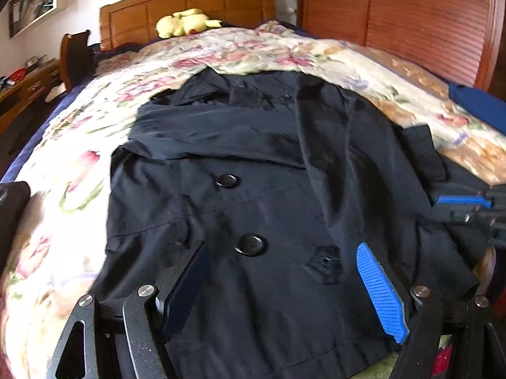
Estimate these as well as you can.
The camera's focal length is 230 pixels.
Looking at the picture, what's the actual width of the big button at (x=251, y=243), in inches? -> 0.9in
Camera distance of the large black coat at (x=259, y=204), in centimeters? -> 22.1cm
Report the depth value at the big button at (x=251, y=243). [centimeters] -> 18.0cm
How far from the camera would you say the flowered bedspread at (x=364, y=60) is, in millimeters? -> 642mm
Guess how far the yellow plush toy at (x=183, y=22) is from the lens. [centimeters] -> 113.9cm
